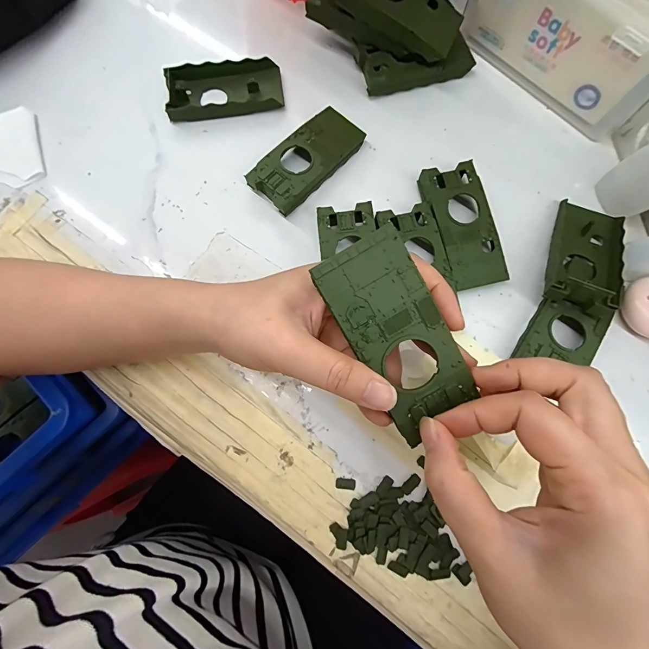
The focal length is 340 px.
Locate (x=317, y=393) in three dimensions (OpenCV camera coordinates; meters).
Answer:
(-0.005, 0.053, 0.262)

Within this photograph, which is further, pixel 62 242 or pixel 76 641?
pixel 62 242

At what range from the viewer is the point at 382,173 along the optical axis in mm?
304

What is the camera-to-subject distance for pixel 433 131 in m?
0.312

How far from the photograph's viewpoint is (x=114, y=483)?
595 mm

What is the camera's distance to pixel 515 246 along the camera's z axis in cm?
28.8

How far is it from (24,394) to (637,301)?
0.549 metres

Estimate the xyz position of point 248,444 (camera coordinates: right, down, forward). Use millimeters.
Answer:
(-57, 90, 253)

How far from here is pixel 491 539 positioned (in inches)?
5.28

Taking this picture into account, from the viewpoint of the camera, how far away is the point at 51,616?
0.180 m

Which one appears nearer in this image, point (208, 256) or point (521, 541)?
point (521, 541)

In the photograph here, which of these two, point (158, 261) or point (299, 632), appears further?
point (299, 632)

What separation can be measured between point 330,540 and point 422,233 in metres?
0.239

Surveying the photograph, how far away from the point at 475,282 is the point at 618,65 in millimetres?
197

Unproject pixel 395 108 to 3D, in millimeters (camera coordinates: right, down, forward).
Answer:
(67, -203, 317)

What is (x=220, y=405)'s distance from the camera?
25.5cm

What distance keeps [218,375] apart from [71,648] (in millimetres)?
158

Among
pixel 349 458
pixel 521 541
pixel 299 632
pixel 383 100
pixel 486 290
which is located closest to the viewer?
pixel 521 541

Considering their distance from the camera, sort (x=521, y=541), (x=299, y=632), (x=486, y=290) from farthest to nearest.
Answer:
(x=299, y=632)
(x=486, y=290)
(x=521, y=541)

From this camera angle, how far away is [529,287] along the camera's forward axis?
0.913 ft

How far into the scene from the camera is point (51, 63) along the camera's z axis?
323mm

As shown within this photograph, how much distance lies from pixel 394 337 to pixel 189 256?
202 millimetres

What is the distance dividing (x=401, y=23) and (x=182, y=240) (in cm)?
25.7
